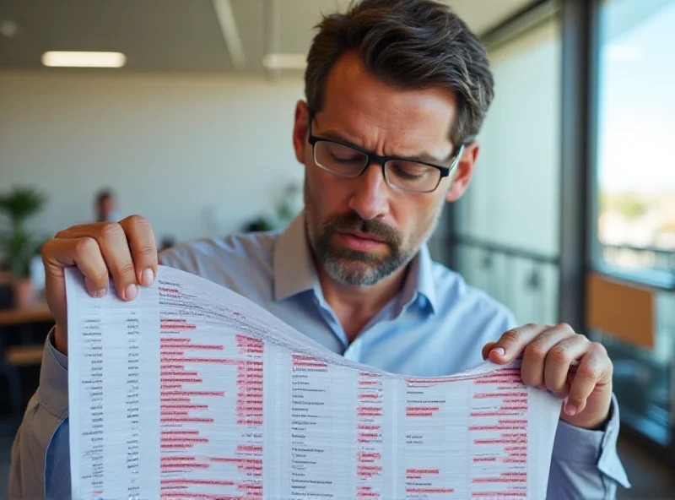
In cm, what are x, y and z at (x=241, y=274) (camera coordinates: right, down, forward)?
(-21, 5, 133)

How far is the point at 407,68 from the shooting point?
42.8 inches

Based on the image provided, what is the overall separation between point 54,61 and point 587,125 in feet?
22.8

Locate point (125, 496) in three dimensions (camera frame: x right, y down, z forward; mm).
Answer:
(-292, 339, 836)

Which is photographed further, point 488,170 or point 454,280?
point 488,170

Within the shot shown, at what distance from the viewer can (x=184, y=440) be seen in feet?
2.86

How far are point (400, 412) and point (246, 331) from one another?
9.9 inches

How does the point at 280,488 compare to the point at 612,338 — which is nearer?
the point at 280,488

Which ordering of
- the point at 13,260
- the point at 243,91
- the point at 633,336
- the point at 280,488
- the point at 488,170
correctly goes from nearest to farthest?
1. the point at 280,488
2. the point at 633,336
3. the point at 13,260
4. the point at 488,170
5. the point at 243,91

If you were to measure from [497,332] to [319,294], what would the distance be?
1.31ft

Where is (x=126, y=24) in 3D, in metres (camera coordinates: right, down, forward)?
(-2.09, -2.24, 6.02)

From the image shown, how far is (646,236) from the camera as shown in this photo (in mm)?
3949

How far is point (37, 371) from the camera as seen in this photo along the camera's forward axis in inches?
192

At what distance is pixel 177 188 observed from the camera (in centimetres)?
940

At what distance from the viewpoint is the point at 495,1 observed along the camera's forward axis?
211 inches

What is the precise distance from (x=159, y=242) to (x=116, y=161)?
2321 millimetres

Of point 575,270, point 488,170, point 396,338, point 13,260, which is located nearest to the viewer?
point 396,338

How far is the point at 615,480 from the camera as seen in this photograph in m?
1.07

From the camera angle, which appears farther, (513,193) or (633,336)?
(513,193)

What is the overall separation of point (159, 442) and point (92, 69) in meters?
8.97

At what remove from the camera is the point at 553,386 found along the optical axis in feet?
2.93

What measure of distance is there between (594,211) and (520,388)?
4016 millimetres

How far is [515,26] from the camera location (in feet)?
19.4
